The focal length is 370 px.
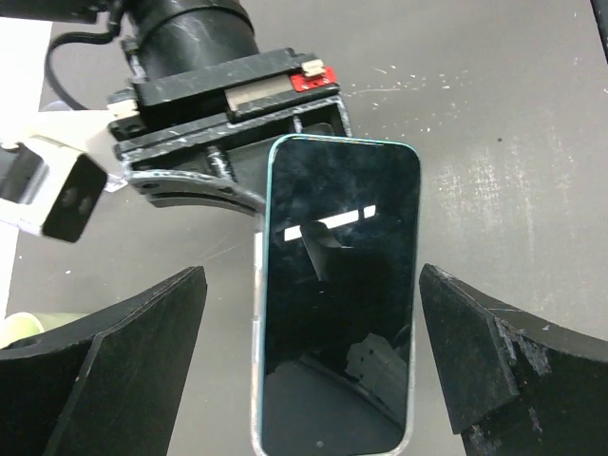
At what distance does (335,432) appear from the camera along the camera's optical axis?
158 millimetres

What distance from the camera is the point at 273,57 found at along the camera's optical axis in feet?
0.51

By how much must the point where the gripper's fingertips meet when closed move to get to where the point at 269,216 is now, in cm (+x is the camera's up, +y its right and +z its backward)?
(2.4, -1.7, -0.6)

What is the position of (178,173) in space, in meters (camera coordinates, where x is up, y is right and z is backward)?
(0.023, -0.054, -0.152)

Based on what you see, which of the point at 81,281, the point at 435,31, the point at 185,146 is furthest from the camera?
the point at 81,281

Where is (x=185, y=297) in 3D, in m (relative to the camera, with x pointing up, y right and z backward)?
(-0.024, -0.042, -0.127)

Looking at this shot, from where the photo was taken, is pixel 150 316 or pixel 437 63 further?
pixel 437 63

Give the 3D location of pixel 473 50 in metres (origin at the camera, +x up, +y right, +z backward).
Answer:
(0.155, 0.144, -0.321)

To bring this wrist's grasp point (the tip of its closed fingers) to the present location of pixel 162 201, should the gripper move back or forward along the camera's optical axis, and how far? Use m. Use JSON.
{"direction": "forward", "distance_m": 0.036}

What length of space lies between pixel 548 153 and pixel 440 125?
0.280 ft

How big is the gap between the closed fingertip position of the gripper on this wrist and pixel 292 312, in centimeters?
2.0

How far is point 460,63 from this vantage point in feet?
1.06

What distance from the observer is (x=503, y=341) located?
0.08 meters

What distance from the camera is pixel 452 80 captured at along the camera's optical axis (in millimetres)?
324

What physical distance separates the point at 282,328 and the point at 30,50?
0.72 meters

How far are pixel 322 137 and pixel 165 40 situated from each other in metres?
0.08

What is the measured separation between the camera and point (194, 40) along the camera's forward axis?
0.16 m

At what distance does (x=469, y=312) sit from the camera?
0.10m

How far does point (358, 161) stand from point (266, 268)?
0.06 metres

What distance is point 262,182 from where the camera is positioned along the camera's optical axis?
0.552 feet

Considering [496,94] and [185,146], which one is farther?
[496,94]

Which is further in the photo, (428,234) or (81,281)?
(81,281)

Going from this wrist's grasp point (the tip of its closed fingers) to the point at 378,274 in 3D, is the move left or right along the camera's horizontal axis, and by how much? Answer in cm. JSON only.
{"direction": "right", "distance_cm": 2.9}

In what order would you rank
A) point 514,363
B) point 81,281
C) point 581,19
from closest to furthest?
1. point 514,363
2. point 581,19
3. point 81,281

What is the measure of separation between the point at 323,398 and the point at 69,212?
0.14m

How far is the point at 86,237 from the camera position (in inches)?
18.42
